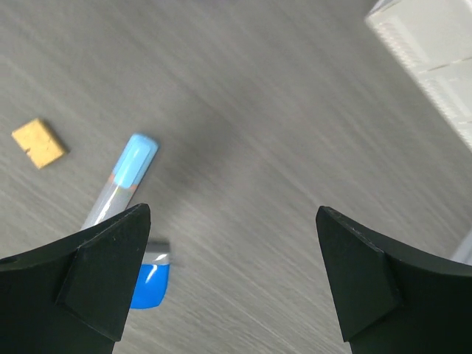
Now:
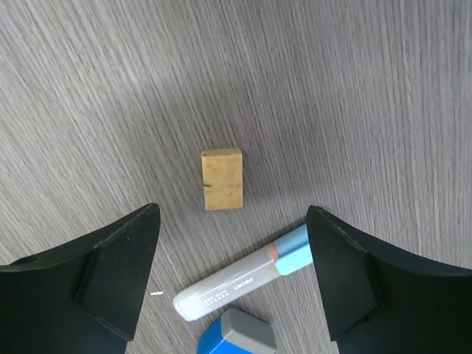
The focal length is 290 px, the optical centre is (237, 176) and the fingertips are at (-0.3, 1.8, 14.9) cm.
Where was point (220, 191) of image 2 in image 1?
[38, 149]
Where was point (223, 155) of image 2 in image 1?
[25, 126]
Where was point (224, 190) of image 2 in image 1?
[42, 148]
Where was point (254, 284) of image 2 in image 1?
[114, 208]
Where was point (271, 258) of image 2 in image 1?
[111, 181]
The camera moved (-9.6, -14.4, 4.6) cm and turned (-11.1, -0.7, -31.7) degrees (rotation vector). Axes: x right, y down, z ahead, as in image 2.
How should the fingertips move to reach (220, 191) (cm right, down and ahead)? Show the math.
Match in image 1: (38, 149)
Lens distortion: small
Corrected for the turn = (38, 149) rotated by (11.1, 0.7, 31.7) degrees = (91, -15)
Parallax in y = -15 - 191 = -206 px
Pixels from centre = -15 - 176 = -191 px
Depth = (focal length * move down - pixels from centre * move ahead) / parallax = (290 * (-14.4) - (-191) * 4.6) / (-206) = (-4176 - (-878.6)) / (-206) = -3297.4 / (-206) = 16.0 cm
Right of the camera = (x - centre x) * depth / focal length = (220 - 237) * 16.0 / 290 = -0.9 cm
Down from the camera = (y - centre y) * depth / focal length = (191 - 176) * 16.0 / 290 = 0.8 cm
From the fingertips = (right, down, depth) - fingertips = (-0.9, 0.8, 16.0) - (-0.3, 1.8, 14.9) = (-0.6, -1.0, 1.1) cm
If I closed now, would that point be between the fingertips? maybe
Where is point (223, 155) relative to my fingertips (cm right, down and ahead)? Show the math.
Match in image 1: (25, 126)
Lens distortion: small
Corrected for the turn = (25, 126) rotated by (11.1, 0.7, 31.7) degrees = (89, -46)
Parallax in y = -46 - 155 = -201 px
Pixels from centre = -46 - 176 = -222 px
Depth = (focal length * move down - pixels from centre * move ahead) / parallax = (290 * (-14.4) - (-222) * 4.6) / (-201) = (-4176 - (-1021.2)) / (-201) = -3154.8 / (-201) = 15.7 cm
Right of the camera = (x - centre x) * depth / focal length = (223 - 237) * 15.7 / 290 = -0.8 cm
Down from the camera = (y - centre y) * depth / focal length = (155 - 176) * 15.7 / 290 = -1.1 cm
From the fingertips = (right, down, depth) - fingertips = (-0.8, -1.1, 15.7) - (-0.3, 1.8, 14.9) = (-0.5, -2.9, 0.8) cm
If I closed now, would that point be between the fingertips? no
